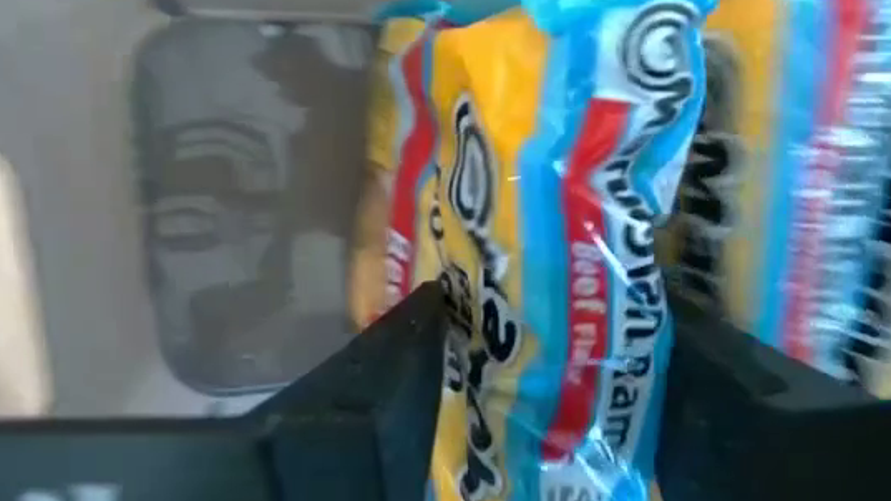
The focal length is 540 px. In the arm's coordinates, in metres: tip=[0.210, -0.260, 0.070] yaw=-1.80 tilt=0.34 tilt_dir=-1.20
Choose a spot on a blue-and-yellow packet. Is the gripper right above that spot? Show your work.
Blue-and-yellow packet: pixel (576, 238)
Going straight down, the gripper lands at: (515, 312)
Gap right in the image ≈ -0.006 m, ignoring height (the point only appears right of the landing spot because of the viewpoint)
Gap up in the image ≈ 0.022 m
Image right, in the arm's axes = (cos(yaw), sin(yaw)) = (cos(-1.80), sin(-1.80)) = (-0.227, -0.974)
Image up, in the arm's axes = (-sin(yaw), cos(yaw)) = (0.974, -0.227)
Move = gap right × image right + gap up × image up = -0.006 × (-0.227, -0.974) + 0.022 × (0.974, -0.227) = (0.023, 0.001) m
Target = tip + move = (0.210, -0.260) + (0.023, 0.001) = (0.233, -0.259) m
Distance to move = √(0.023² + 0.001²) = 0.023 m
Lined up (within 0.02 m)? 0.023 ≥ 0.02, so no
